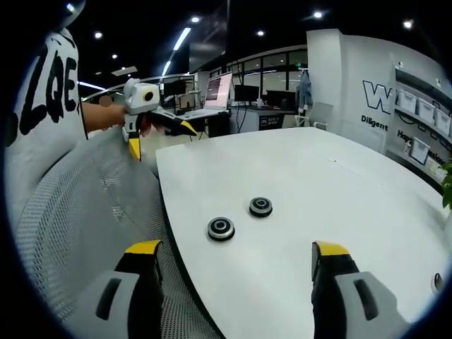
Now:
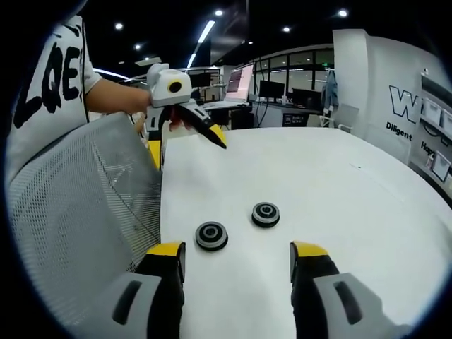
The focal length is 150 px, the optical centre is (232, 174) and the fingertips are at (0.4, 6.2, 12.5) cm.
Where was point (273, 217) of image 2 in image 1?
[267, 208]
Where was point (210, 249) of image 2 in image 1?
[221, 240]
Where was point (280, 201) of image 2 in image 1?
[270, 196]
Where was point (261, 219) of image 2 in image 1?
[258, 210]
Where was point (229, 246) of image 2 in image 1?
[236, 236]
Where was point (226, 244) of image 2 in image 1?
[234, 234]
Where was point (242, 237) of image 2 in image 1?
[244, 227]
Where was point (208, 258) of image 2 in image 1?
[219, 247]
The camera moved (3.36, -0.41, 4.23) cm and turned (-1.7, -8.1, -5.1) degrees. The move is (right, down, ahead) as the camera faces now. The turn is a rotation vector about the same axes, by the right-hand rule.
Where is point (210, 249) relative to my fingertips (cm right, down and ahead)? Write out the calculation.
Match in image 1: (221, 240)
Lens distortion: small
With the camera's turn undone = (221, 240) rotated by (1.7, 8.1, 5.1) degrees = (237, 234)
Shift in x = 237 - 210 = 27 px
Pixels from centre = 237 - 232 = 5 px
Depth = (focal length · move right - pixels from centre · move ahead) / shift = (150 · 3.36 - 5 · 4.23) / 27 = (504 - 21.15) / 27 = 482.85 / 27 = 17.9 cm
Right of the camera ≈ -2.8 cm
Down from the camera ≈ 10.0 cm
Offset = (right, down, depth) - fingertips = (-2.8, 10.0, 17.9) - (0.4, 6.2, 12.5) = (-3.2, 3.8, 5.4) cm
Is that point where the fingertips would close? no
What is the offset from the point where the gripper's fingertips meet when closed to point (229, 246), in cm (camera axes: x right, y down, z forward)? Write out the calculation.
Match in image 1: (236, 236)
Lens distortion: small
With the camera's turn undone = (236, 236) rotated by (1.7, 8.1, 5.1) degrees = (252, 233)
Shift in x = 252 - 229 = 23 px
Pixels from centre = 252 - 232 = 20 px
Depth = (focal length · move right - pixels from centre · move ahead) / shift = (150 · 3.36 - 20 · 4.23) / 23 = (504 - 84.6) / 23 = 419.4 / 23 = 18.2 cm
Right of the camera ≈ -0.3 cm
Down from the camera ≈ 9.6 cm
Offset = (right, down, depth) - fingertips = (-0.3, 9.6, 18.2) - (0.4, 6.2, 12.5) = (-0.7, 3.4, 5.7) cm
Is that point where the fingertips would close? no
